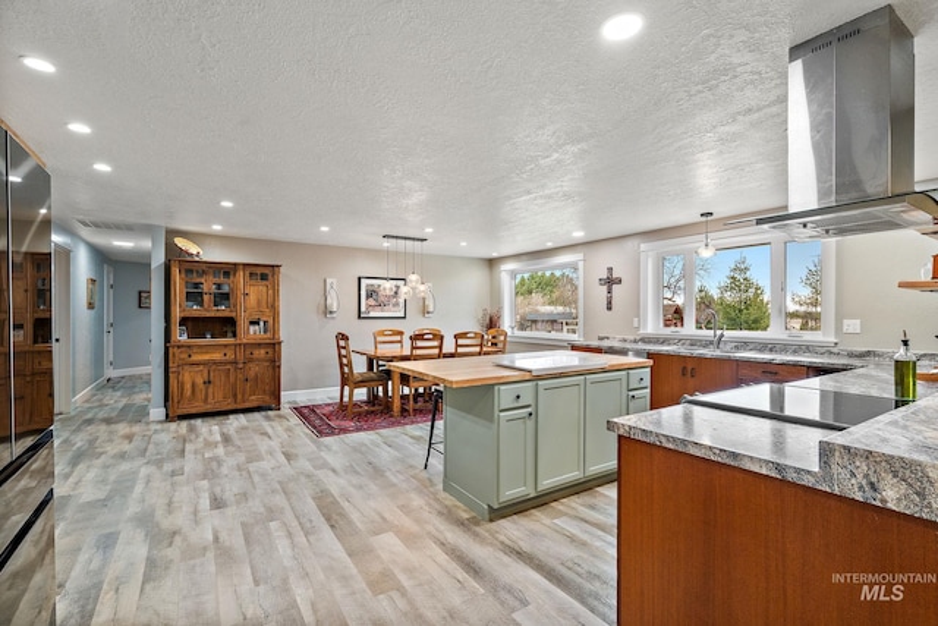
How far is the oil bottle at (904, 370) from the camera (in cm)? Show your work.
Opposite edges: (905, 331), (905, 401)
Actual span ≈ 27.5 cm
Apparent span = 401 - 331 = 70 px
Focal length ≈ 430 px
Distance = focal length · actual span / apparent span = 430 · 27.5 / 70 = 168.9 cm
